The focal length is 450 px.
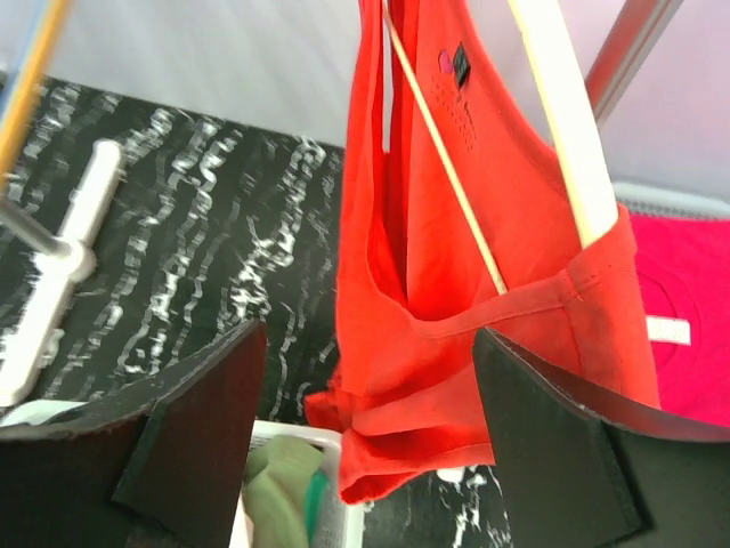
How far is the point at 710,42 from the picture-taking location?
41.6 cm

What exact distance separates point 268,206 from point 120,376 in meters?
0.293

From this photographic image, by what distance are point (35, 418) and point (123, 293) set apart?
0.196 meters

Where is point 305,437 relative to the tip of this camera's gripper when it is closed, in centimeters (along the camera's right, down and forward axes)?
(-5.9, 13.2, 27.5)

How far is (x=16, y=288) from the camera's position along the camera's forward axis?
1.887ft

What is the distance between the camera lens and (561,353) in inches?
5.27

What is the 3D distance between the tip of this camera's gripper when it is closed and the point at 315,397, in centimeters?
38.5

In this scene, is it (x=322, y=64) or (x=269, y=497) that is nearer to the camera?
(x=269, y=497)

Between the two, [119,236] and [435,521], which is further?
[119,236]

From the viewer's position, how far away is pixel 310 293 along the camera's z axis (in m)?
0.596

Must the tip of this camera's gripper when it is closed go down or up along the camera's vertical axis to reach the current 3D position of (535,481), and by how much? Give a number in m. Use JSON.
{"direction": "down", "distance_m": 0.023}

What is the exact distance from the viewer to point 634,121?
0.515 meters

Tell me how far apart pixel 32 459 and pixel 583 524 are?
0.080 metres

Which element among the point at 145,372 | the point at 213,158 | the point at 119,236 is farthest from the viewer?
the point at 213,158

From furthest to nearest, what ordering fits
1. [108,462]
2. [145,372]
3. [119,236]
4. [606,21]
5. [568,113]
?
[119,236] > [145,372] > [606,21] > [568,113] > [108,462]

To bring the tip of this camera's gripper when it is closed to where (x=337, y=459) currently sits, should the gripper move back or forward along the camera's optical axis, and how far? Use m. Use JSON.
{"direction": "forward", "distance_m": 0.277}

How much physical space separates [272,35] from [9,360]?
1.621 ft

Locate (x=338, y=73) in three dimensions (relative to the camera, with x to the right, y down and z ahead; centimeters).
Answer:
(-4.0, -25.9, 56.1)

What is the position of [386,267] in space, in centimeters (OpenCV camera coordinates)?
(1.4, -0.9, 38.2)

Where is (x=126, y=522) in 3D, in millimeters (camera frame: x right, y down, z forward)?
(-38, 38, 68)

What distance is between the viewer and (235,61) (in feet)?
1.921

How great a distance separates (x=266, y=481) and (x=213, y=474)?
0.324 m

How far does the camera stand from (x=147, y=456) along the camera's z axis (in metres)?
0.073

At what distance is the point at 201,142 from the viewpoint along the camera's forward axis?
68.1 cm

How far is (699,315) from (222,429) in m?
0.549

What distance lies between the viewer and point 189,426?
0.090 m

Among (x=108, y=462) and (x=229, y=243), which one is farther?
(x=229, y=243)
